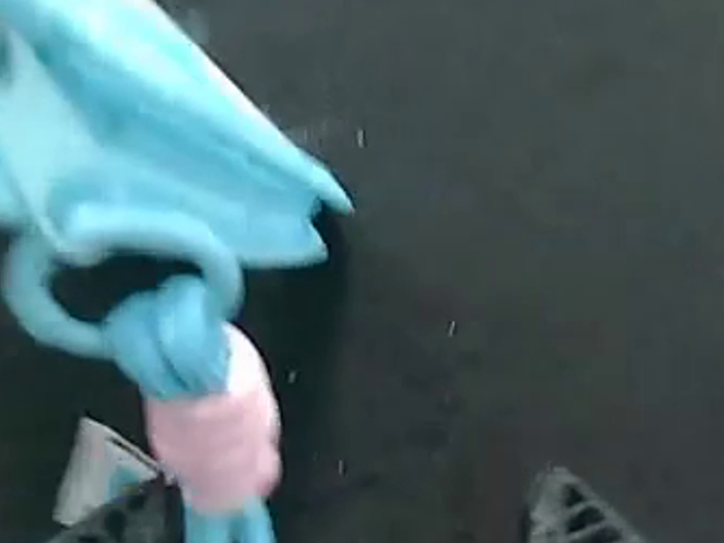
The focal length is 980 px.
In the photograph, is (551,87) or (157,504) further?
(551,87)

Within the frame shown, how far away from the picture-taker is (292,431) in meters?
0.209

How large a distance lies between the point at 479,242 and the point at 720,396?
69 millimetres

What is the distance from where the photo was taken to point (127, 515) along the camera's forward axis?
0.389 feet

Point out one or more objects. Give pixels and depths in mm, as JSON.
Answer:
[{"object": "pink bead", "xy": [216, 444], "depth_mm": 135}]

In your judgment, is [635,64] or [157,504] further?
[635,64]

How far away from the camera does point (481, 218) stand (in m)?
0.262

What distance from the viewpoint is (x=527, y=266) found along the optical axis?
0.255 m

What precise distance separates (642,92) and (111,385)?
19.0 cm

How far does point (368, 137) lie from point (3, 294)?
0.353ft

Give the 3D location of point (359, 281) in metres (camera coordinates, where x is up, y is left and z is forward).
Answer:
(-0.002, 0.001, 0.239)

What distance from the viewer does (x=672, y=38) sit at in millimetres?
331

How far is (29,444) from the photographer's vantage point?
19.4 centimetres

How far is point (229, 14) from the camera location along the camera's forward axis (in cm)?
29.2

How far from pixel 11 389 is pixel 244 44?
5.07 inches

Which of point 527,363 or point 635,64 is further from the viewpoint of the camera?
point 635,64

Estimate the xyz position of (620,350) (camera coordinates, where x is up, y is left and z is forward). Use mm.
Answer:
(-20, -63, 244)

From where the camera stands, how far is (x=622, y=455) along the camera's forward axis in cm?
22.5
